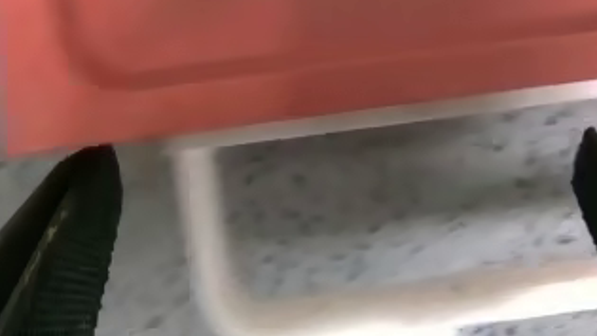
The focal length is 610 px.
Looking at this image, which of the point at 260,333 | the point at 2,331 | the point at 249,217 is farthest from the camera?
the point at 249,217

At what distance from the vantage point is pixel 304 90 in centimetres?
10.5

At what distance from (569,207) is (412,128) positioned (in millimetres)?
54

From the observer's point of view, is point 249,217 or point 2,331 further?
point 249,217

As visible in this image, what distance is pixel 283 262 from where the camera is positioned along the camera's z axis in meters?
0.18

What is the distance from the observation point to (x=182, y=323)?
7.28 inches

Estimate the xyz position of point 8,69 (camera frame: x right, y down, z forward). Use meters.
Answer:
(-0.048, -0.016, 0.101)

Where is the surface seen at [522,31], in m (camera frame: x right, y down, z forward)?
(0.039, -0.024, 0.108)

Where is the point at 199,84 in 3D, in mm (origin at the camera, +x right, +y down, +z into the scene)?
(-17, -14, 104)

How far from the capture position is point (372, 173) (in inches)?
7.21

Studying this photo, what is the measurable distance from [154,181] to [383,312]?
0.262ft

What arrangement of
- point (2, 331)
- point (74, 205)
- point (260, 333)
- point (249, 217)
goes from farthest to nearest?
point (249, 217) > point (260, 333) > point (74, 205) > point (2, 331)

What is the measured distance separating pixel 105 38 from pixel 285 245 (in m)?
0.10

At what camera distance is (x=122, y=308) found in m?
0.18

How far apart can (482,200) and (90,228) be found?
121 mm

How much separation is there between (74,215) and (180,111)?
0.02 metres

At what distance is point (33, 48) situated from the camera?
3.99 inches

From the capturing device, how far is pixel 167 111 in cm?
10.4

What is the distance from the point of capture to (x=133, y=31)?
106 mm

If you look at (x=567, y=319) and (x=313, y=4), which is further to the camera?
(x=567, y=319)

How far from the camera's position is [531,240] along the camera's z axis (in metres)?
0.19

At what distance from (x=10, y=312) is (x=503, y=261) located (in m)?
0.15

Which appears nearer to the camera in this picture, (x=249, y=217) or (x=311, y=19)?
(x=311, y=19)
